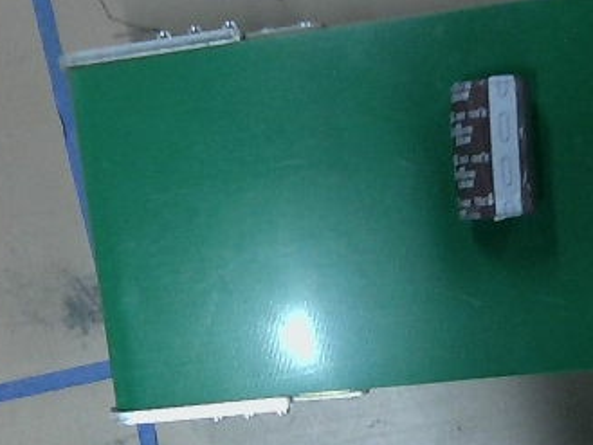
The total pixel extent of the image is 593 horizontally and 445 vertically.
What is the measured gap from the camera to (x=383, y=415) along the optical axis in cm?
41.8

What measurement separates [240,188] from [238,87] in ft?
0.137

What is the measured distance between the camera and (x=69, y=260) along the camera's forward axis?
0.447 m

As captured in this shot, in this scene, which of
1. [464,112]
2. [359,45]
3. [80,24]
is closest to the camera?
[464,112]

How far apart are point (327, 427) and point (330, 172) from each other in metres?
0.147

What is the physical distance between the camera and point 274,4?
41.9 cm

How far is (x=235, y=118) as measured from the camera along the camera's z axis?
0.355 meters

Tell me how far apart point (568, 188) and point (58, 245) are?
26.3 cm

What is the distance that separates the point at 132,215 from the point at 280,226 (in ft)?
0.212

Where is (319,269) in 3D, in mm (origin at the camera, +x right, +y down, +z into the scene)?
(10, 20, 351)

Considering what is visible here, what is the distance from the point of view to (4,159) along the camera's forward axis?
45.2 centimetres

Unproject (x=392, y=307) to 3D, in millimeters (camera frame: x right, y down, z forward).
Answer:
(40, 35, 345)

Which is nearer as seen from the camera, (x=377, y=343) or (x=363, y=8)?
(x=377, y=343)

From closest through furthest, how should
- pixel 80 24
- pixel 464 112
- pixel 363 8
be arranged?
pixel 464 112, pixel 363 8, pixel 80 24

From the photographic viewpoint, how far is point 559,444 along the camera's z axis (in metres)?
0.400

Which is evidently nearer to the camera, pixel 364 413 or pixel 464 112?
pixel 464 112

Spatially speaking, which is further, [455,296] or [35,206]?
[35,206]

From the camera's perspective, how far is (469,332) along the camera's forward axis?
339 millimetres

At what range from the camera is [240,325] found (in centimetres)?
35.7

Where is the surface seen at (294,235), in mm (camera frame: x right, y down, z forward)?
(-1, 5, 353)

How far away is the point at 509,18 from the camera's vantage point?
0.335m

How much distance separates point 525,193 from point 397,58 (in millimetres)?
78

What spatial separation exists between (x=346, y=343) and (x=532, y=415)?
11.9cm
